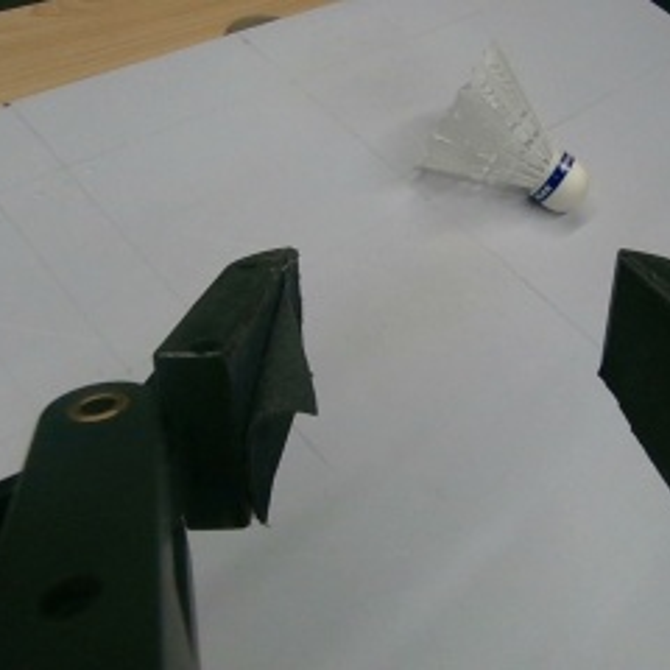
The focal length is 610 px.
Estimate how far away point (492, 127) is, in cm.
26.2
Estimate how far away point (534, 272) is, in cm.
27.4
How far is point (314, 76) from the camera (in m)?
0.32
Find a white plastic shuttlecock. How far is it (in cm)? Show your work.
Position in the image: (487, 143)
Edge pixels: (454, 103), (588, 184)
Size in the image = sqrt((588 - 454)**2 + (184 - 103)**2) = 157 px
Physical size ~ 7.3 cm
Distance from the camera = focal length * physical size / size in the image = 610 * 7.3 / 157 = 28.4 cm
